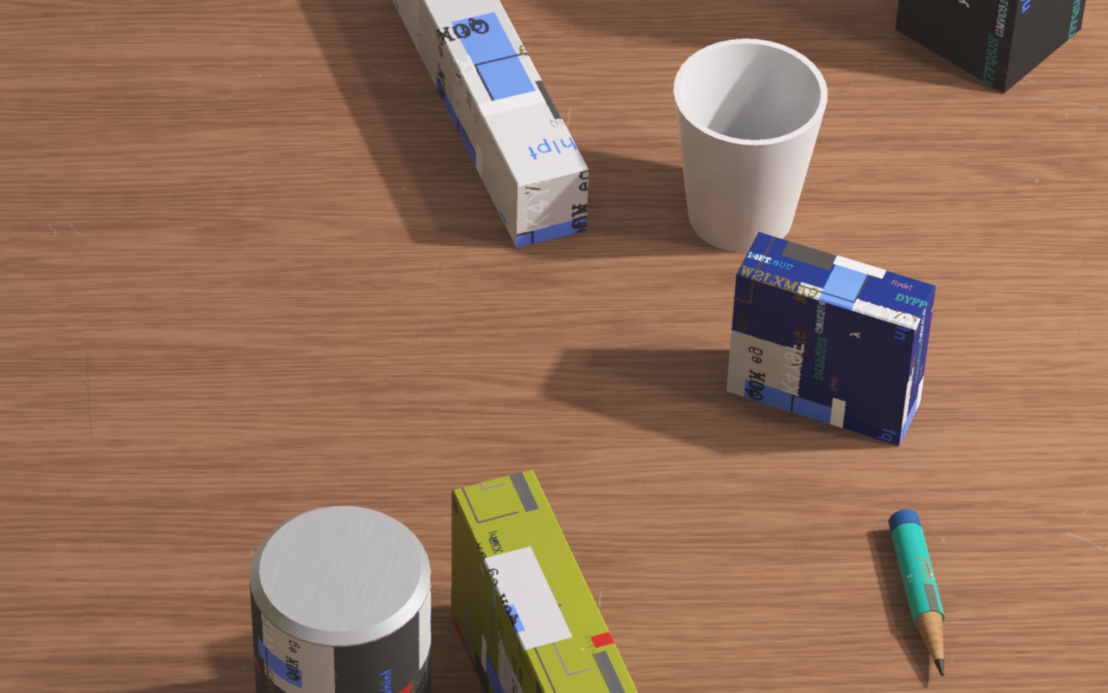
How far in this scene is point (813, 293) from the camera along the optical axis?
5.672 feet

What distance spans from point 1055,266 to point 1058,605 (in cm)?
21.1

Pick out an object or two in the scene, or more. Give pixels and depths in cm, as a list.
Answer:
- cup (746, 138): 187.1 cm
- box (829, 338): 174.2 cm

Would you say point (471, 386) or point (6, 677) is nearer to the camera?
point (6, 677)

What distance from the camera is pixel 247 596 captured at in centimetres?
170.5

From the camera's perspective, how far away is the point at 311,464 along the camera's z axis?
1.76 m

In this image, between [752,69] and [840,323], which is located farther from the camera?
[752,69]

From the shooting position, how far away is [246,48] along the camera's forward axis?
76.65 inches

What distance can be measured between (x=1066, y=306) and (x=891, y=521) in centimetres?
17.2

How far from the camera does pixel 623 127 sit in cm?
191.4

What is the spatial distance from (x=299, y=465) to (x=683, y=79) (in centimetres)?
26.1

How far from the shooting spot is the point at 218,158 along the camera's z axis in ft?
6.21

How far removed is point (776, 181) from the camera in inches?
71.50

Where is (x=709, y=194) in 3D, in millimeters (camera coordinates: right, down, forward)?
(74, -72, 1829)

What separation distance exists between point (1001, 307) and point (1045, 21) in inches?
6.88

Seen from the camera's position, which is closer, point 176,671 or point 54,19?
point 176,671

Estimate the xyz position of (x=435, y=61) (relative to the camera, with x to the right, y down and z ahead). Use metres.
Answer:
(-0.059, -0.142, 1.916)

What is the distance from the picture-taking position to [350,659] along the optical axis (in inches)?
61.43
